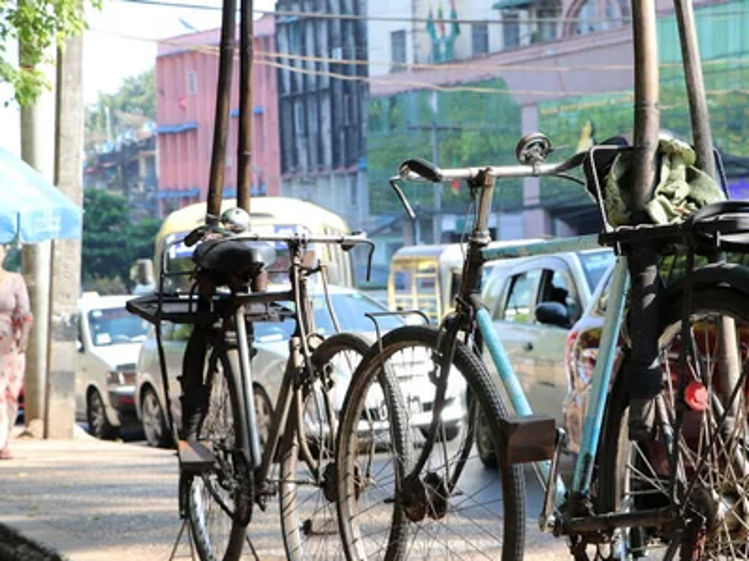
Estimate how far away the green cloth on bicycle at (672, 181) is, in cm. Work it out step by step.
Edges: (607, 222), (714, 179)
Actual span ≈ 27.9 cm
Apparent span = sqrt((714 - 607)^2 + (222 - 179)^2) = 115 px
Focal length ≈ 1660 px
Depth = focal length * actual span / apparent span = 1660 * 27.9 / 115 = 402.7 cm
